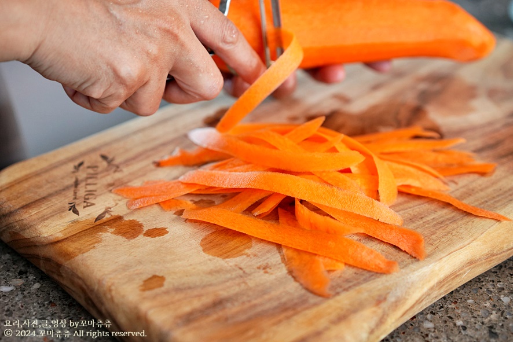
### From end to end, how long is the pile of carrot strips near x=310, y=183?
A. 230 millimetres
B. 395 millimetres
C. 677 millimetres
D. 134 millimetres
A.

### What's the distance to the pile of carrot strips near x=310, y=183 from the camera position?
A. 251 millimetres
B. 143 millimetres
C. 440 millimetres
C.

